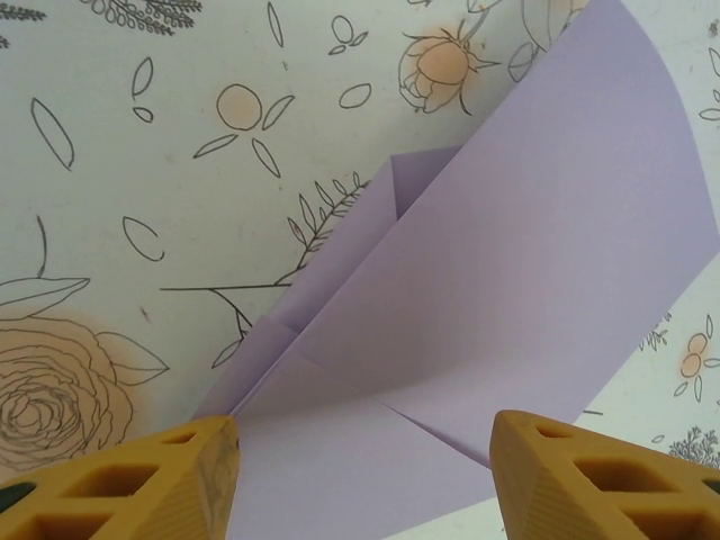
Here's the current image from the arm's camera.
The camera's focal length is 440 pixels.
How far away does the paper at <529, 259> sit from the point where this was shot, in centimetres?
~12.0 centimetres
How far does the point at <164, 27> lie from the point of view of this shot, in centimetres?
~8.6 centimetres
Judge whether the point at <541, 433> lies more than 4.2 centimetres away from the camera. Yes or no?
yes
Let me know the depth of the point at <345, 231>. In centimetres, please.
~10.5 centimetres
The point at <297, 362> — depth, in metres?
~0.105 metres
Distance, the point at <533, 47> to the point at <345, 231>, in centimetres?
~6.8 centimetres
